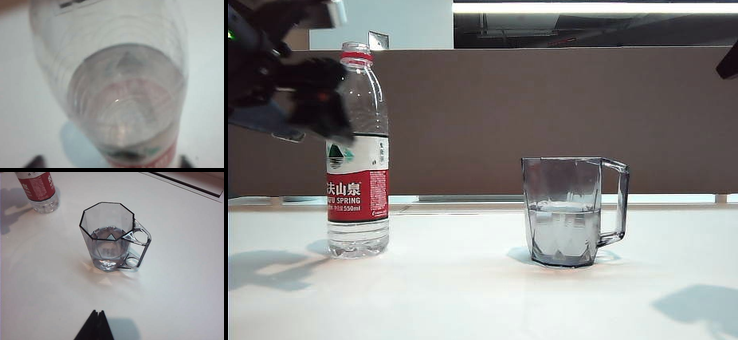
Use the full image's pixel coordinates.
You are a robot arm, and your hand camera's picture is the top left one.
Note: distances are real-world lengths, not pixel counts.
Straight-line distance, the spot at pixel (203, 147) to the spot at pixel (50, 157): 0.16 metres.
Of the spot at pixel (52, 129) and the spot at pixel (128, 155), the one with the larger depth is the spot at pixel (52, 129).
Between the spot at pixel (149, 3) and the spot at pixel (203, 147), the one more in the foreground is the spot at pixel (203, 147).
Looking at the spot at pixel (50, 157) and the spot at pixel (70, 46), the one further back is the spot at pixel (70, 46).
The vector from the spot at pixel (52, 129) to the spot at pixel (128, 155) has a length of 0.16 metres.
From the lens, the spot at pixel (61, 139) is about 0.25 metres away.
